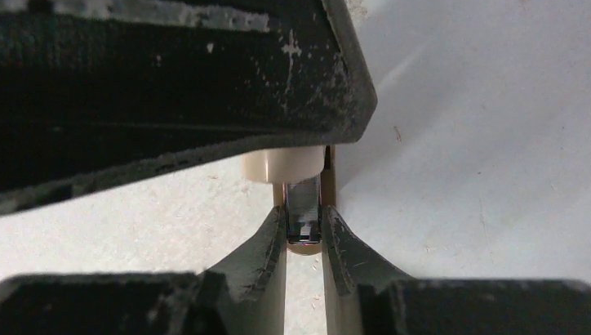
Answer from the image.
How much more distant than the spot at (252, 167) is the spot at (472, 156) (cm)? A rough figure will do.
6 centimetres
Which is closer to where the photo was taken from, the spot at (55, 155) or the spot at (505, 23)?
the spot at (55, 155)
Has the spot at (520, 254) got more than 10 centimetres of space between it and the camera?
yes
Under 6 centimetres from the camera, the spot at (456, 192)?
no
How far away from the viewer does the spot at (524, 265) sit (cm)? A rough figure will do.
15 centimetres
